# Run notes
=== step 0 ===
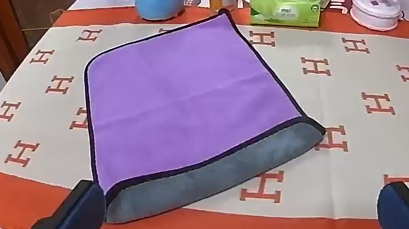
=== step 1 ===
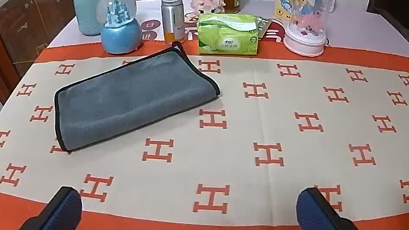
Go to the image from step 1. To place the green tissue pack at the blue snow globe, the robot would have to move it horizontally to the left in the image.
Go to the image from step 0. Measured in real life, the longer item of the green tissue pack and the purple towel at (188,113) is the purple towel.
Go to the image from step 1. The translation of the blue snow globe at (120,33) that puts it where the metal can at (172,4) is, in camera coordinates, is 12.0 centimeters right, 6.4 centimeters up and 1.1 centimeters back.
